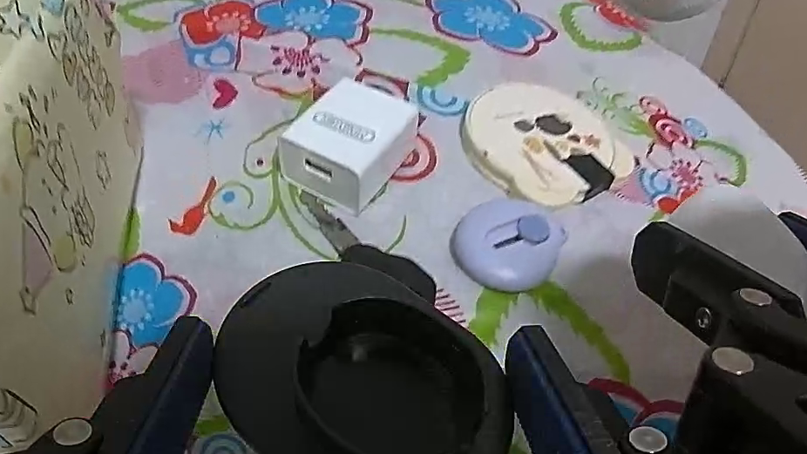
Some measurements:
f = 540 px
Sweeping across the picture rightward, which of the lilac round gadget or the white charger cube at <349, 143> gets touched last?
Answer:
the lilac round gadget
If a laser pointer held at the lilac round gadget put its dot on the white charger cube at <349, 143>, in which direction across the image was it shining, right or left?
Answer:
left
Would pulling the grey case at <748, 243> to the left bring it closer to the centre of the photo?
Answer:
yes
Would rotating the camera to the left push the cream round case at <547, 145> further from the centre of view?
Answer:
yes
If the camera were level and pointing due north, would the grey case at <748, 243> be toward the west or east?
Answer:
east
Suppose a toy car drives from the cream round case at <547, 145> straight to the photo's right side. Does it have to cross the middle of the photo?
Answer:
no
